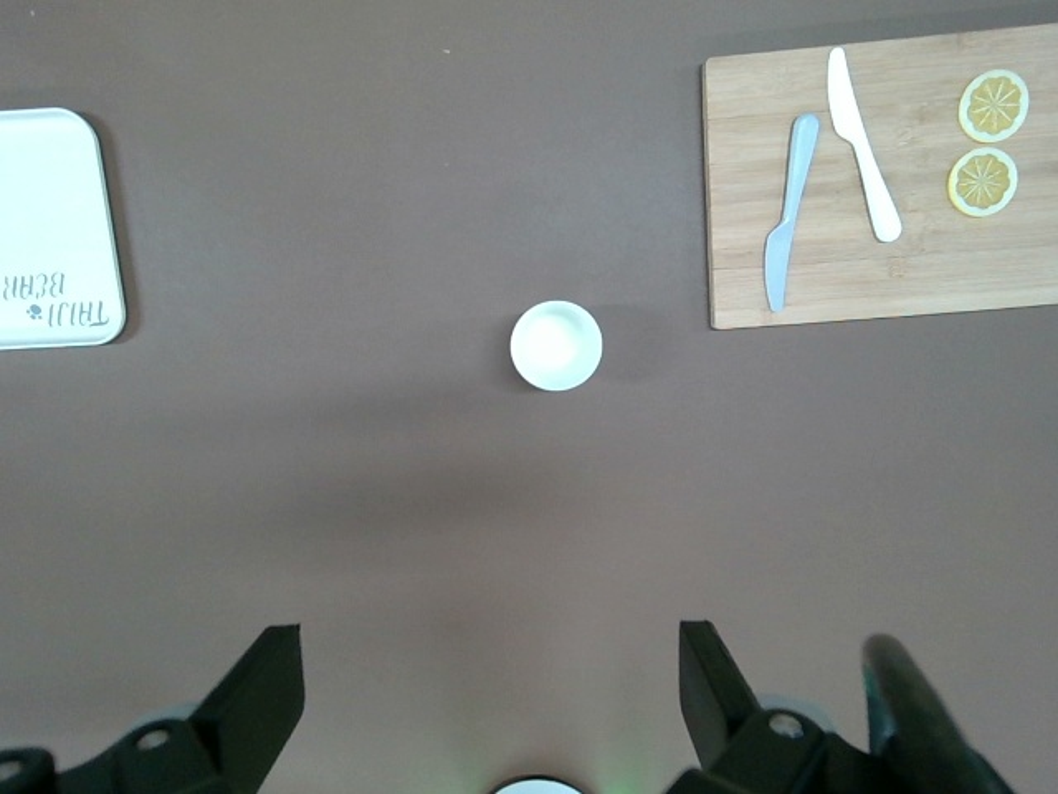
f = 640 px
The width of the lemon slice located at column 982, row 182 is 5.9 centimetres.
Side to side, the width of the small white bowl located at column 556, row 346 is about 7.9 centimetres.
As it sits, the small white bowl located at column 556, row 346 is 5.8 centimetres tall.
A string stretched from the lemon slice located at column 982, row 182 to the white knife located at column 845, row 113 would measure 14.0 centimetres.
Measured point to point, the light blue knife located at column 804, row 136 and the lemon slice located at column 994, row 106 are 16.7 centimetres apart.
